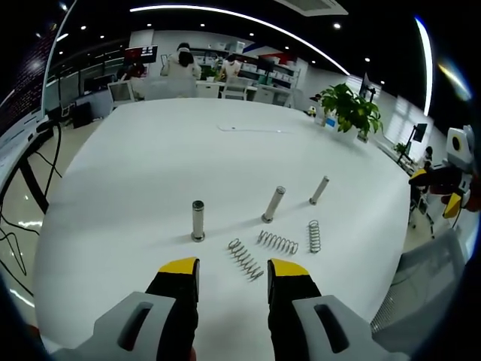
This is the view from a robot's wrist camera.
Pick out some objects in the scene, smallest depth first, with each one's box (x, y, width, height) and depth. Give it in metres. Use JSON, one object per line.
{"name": "metal coil spring", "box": [228, 238, 36, 43], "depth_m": 0.180}
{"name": "metal coil spring", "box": [257, 230, 41, 24], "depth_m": 0.195}
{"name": "silver metal pin", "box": [262, 187, 24, 36], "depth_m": 0.215}
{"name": "metal coil spring", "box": [308, 220, 13, 33], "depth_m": 0.219}
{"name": "green potted plant", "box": [320, 83, 63, 55], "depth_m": 0.565}
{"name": "white office chair", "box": [145, 77, 53, 24], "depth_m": 0.917}
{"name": "white office chair", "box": [107, 80, 28, 30], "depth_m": 1.389}
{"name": "white office chair", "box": [253, 84, 22, 20], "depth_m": 1.623}
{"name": "white office chair", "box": [222, 77, 31, 24], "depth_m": 2.584}
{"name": "green potted plant", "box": [203, 67, 16, 14], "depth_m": 2.795}
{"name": "black computer monitor", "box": [257, 57, 17, 16], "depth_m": 3.189}

